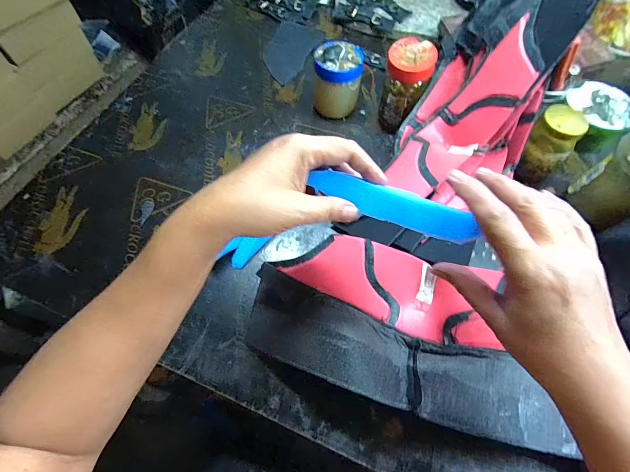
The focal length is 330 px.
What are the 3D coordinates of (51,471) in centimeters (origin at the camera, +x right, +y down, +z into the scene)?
(-17.7, 15.8, 21.8)

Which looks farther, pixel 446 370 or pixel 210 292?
pixel 210 292

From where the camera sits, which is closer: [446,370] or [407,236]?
[446,370]

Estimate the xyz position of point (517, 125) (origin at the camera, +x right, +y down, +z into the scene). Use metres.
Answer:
(0.272, -0.148, 0.439)

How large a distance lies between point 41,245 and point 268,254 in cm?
30.6

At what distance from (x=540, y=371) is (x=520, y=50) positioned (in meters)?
0.374

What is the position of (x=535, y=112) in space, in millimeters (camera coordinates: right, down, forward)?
(286, -160, 425)

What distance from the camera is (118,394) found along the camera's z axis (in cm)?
24.4

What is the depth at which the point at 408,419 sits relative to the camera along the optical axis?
0.343 meters

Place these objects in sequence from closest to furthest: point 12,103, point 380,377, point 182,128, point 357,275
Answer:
point 380,377 < point 357,275 < point 182,128 < point 12,103

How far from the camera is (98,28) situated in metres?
0.915

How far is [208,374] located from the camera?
368 millimetres

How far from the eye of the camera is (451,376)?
0.323m

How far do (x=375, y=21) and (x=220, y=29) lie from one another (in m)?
0.311

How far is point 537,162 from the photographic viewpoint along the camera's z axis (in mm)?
457

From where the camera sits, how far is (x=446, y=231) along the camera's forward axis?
27.2 centimetres

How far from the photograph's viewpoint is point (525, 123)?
433 millimetres

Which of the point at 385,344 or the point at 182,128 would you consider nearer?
the point at 385,344

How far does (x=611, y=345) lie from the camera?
0.661 ft

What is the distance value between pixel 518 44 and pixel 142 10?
2.997 feet

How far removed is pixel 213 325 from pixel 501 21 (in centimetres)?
51.7

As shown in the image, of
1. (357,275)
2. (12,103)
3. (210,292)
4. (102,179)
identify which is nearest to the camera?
(357,275)

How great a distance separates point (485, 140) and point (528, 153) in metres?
0.089
